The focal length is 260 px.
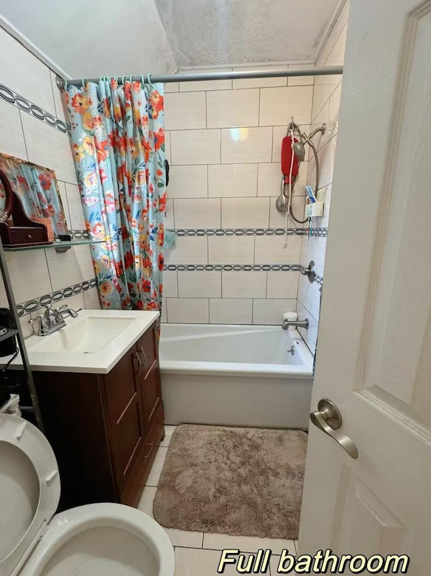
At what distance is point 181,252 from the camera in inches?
94.5

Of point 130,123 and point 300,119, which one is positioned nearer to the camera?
point 130,123

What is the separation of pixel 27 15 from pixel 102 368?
1.51 metres

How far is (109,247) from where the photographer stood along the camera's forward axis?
1627mm

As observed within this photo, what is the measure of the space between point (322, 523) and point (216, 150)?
2.34 meters

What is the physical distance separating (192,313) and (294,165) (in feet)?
5.01

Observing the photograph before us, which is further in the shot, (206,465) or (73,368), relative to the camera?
(206,465)

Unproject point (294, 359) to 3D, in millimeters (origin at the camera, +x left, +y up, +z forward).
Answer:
(-602, -551, 1997)

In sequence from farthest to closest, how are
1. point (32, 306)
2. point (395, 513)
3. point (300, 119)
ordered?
point (300, 119) → point (32, 306) → point (395, 513)

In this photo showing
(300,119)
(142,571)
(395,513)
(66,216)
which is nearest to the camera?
(395,513)

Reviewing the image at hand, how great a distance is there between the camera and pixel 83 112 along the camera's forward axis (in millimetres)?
1492

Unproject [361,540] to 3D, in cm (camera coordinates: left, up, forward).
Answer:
(-30, -53, 53)

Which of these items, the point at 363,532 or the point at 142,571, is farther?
the point at 142,571

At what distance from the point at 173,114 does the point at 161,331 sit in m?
1.86

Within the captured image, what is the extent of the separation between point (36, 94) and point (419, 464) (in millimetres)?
1926

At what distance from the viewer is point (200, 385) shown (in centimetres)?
176

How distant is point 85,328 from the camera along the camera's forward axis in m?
1.47

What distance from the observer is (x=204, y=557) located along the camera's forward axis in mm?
1128

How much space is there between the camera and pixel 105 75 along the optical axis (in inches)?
65.6

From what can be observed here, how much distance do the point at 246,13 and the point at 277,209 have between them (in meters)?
1.19

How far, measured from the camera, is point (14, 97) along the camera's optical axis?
1.17m

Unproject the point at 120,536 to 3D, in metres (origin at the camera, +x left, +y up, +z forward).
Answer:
(0.33, -0.87, 0.89)

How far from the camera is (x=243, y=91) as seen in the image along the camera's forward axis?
81.7 inches
